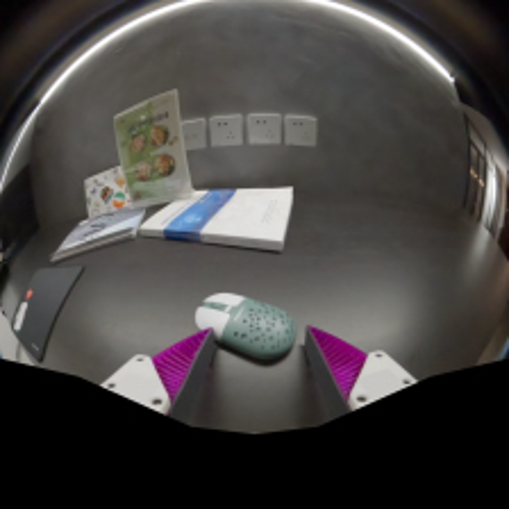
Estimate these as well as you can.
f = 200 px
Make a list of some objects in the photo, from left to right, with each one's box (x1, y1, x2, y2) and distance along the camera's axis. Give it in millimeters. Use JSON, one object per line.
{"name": "thin gray book", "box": [50, 209, 145, 261], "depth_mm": 390}
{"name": "white patterned card", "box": [84, 166, 132, 218], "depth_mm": 499}
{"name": "green picture card", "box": [114, 91, 193, 207], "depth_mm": 393}
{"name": "white book with blue stripe", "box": [139, 186, 293, 252], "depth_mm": 367}
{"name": "white wall socket", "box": [182, 118, 207, 150], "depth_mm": 457}
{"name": "green and white computer mouse", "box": [195, 293, 295, 361], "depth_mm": 173}
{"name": "white wall socket", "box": [209, 114, 243, 148], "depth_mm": 458}
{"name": "white wall socket", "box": [248, 114, 282, 145], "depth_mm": 455}
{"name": "white wall socket", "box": [284, 116, 318, 148], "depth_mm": 455}

